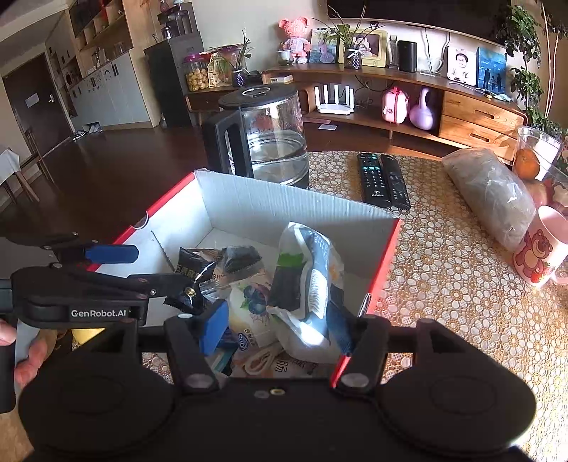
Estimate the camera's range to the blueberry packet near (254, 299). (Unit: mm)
About 245mm from the camera.
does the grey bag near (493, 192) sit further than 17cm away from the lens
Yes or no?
yes
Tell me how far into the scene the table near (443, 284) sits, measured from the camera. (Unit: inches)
It's 11.6in away.
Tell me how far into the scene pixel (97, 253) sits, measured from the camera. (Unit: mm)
Approximately 197mm.
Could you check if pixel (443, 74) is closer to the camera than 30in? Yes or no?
no
